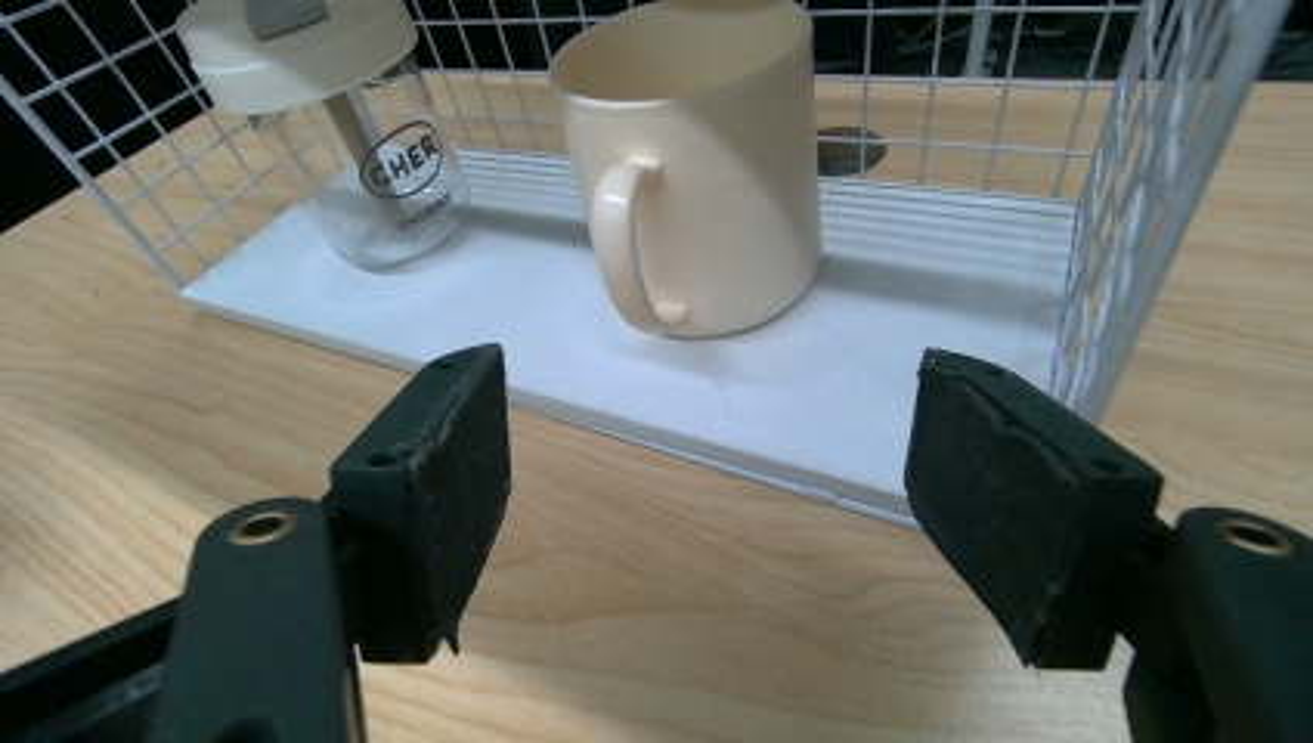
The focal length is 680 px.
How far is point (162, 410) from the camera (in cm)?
30.6
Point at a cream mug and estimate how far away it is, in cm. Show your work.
Location: (673, 215)
Opposite edges: (576, 174), (817, 161)
Size in pixels = sqrt((817 - 576)^2 + (174 - 161)^2) = 241 px
Real size ≈ 7.8 cm
Depth = focal length * real size / size in pixels = 680 * 7.8 / 241 = 22.0 cm
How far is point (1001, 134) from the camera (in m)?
0.33
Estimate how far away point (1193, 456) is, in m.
0.20
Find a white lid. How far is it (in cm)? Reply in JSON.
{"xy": [267, 75], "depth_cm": 23.8}
